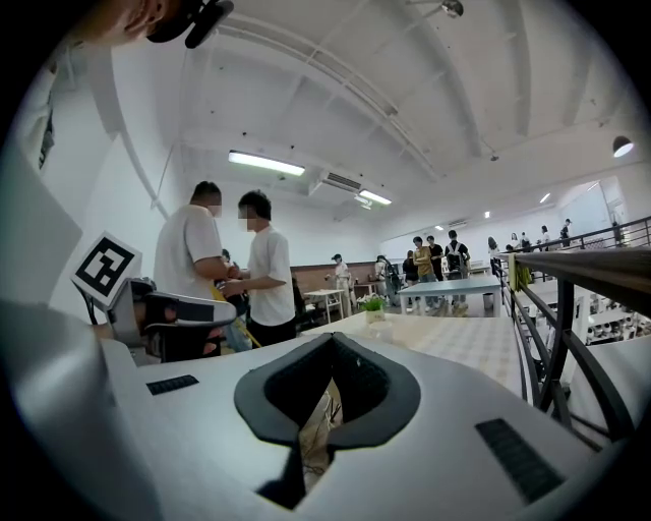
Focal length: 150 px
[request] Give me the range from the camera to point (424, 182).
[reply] 12.1 ft.
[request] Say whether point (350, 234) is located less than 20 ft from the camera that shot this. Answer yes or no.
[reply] Yes.
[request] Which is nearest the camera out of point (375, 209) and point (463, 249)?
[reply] Point (463, 249).
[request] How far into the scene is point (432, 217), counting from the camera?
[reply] 12.8 ft.
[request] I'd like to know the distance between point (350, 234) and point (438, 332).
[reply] 14.4 ft.
